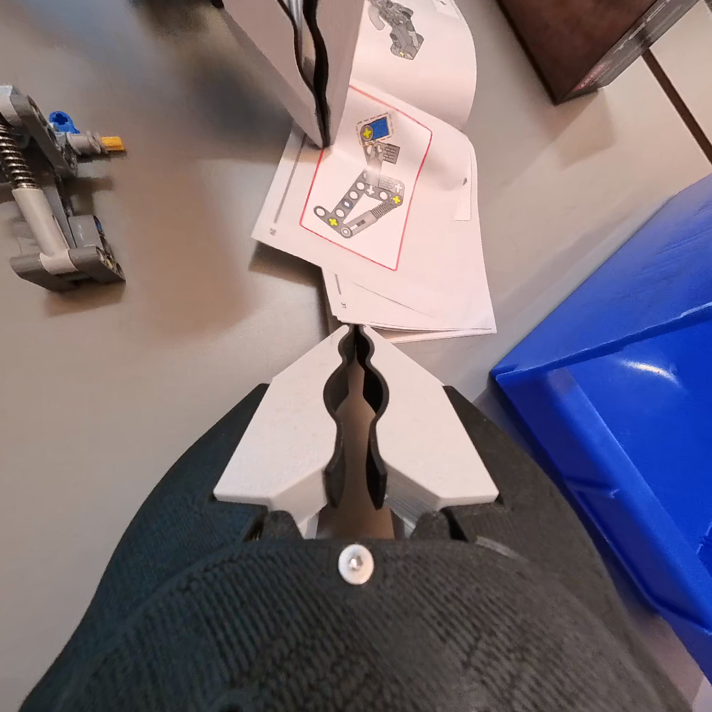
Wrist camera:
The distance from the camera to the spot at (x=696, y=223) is 15.6 cm.
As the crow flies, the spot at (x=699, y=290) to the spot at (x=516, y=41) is 26.0 cm.
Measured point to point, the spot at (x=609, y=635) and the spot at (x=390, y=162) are 20.1 cm apart.
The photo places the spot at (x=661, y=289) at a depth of 11.1 cm.
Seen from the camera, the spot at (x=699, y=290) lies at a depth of 9.1 cm.
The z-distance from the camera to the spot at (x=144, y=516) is 6.0 cm.
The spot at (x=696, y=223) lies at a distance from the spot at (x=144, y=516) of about 26.1 cm.
